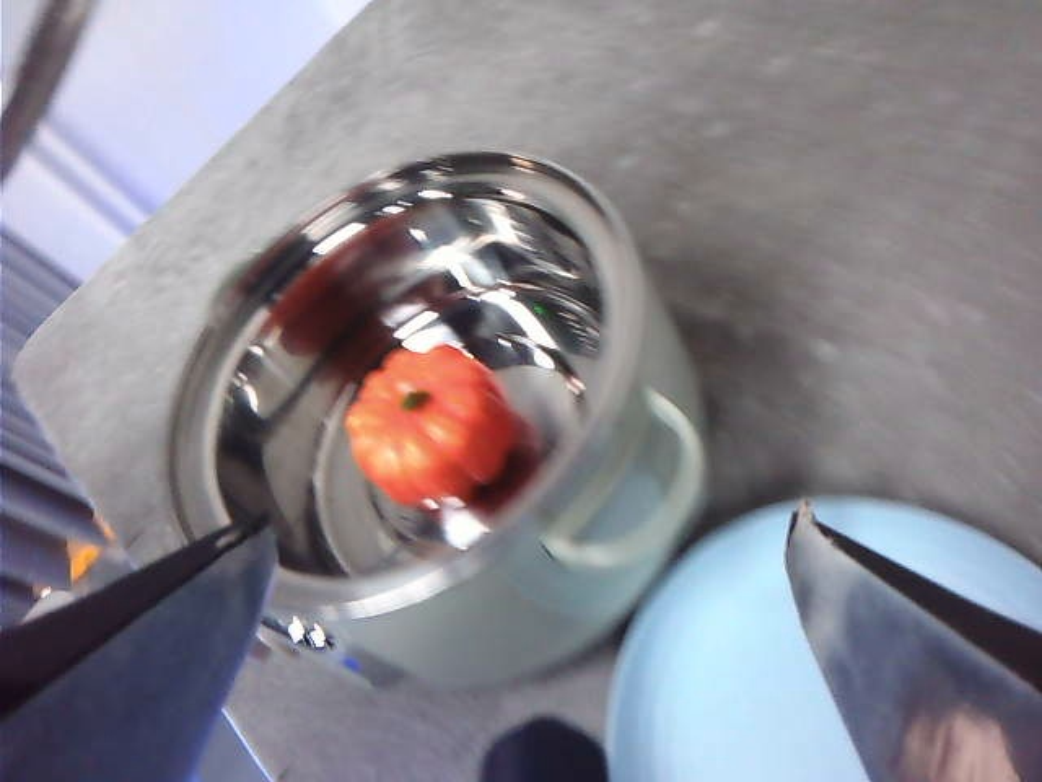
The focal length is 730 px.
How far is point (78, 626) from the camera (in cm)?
8.7
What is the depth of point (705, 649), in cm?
33.8
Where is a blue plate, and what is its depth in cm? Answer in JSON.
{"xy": [733, 685], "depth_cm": 32.8}
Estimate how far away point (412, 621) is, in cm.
27.0
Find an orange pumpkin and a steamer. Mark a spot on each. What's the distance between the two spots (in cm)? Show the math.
Orange pumpkin: at (425, 427), depth ≈ 33.8 cm
Steamer: at (645, 473), depth ≈ 28.5 cm
Gap in the image plane ≈ 9.4 cm
Depth gap = 33.8 − 28.5 = 5.3 cm
Total distance = √(gap in the image plane² + depth gap²) = √(9.4² + 5.3²) = 10.8 cm
